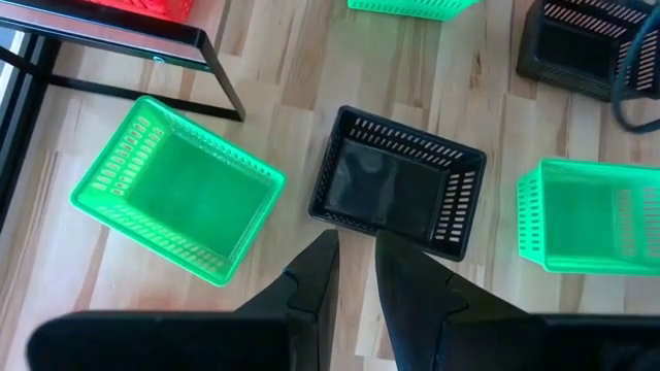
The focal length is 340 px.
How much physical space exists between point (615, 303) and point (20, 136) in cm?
66.9

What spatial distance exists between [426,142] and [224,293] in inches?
10.08

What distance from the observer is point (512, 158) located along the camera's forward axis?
396 mm

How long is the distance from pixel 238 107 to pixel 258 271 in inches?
6.56

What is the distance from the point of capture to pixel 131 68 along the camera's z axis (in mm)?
354

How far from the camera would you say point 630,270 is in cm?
32.8

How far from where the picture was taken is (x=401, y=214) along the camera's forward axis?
37.1cm

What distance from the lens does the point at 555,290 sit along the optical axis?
38.5cm

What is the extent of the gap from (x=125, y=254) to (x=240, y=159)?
152 millimetres

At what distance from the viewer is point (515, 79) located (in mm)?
408

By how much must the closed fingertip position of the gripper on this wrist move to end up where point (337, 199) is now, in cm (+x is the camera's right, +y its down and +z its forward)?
(-0.4, -0.7, 25.6)

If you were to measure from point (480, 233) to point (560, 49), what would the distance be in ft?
0.860

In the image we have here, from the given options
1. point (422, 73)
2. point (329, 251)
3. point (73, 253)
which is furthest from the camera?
point (422, 73)

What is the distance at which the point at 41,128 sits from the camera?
33.5cm

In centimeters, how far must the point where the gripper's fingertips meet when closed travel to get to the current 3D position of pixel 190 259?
23.6

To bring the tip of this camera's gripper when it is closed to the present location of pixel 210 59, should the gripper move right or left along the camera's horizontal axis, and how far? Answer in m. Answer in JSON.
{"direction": "left", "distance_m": 0.089}

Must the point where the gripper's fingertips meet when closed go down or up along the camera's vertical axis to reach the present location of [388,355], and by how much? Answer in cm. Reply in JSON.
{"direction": "down", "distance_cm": 15.9}

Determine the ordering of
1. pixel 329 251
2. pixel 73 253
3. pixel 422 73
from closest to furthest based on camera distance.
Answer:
pixel 329 251 < pixel 73 253 < pixel 422 73

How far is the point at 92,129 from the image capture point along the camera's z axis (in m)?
0.341

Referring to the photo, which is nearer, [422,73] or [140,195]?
[140,195]

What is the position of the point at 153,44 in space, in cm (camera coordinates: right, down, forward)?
(-10.7, -8.5, 19.7)

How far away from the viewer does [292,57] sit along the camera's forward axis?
377 mm

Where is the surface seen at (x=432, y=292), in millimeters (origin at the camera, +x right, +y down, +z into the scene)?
(20, 21, 66)

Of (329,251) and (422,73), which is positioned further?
(422,73)

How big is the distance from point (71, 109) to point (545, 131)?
0.534m

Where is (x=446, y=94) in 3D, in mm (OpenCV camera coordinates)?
(135, -112, 395)

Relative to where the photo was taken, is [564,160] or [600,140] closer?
[564,160]
